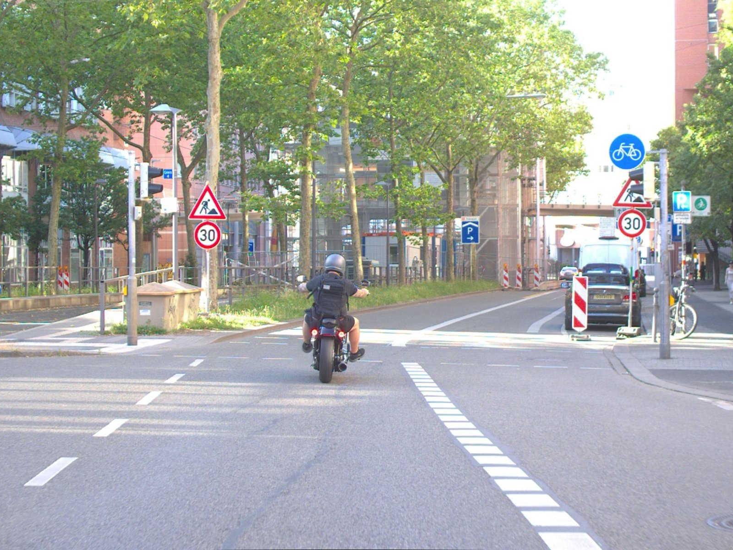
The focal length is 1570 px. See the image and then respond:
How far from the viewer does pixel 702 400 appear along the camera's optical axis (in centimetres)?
1769

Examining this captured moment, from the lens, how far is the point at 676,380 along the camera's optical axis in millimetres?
20720

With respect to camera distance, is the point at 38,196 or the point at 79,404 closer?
the point at 79,404

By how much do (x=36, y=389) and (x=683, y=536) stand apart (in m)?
10.7

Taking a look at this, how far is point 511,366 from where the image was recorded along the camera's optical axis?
2298 cm

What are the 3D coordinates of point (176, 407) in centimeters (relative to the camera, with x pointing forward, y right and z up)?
(1573, -190, -132)

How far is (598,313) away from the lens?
31551mm

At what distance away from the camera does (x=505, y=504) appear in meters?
9.44

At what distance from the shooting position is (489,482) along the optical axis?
10.4m

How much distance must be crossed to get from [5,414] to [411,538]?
7565mm

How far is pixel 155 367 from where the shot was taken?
2136 centimetres

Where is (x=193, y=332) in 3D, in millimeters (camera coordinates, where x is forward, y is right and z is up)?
(29646, -3283, -1080)

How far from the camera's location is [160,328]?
29.7 m

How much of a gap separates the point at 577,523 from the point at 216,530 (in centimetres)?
200

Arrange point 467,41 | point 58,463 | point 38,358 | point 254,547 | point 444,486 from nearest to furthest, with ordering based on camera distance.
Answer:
point 254,547
point 444,486
point 58,463
point 38,358
point 467,41

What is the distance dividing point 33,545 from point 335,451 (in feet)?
15.0

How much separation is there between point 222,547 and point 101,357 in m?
15.3

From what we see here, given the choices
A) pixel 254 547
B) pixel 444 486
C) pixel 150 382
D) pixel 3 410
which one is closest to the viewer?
pixel 254 547

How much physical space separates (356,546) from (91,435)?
18.5 feet

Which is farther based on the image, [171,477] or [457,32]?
[457,32]

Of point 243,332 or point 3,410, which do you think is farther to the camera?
point 243,332

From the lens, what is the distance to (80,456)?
1153 cm

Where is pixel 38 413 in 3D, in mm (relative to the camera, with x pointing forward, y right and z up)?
(14928, -3129, -1315)
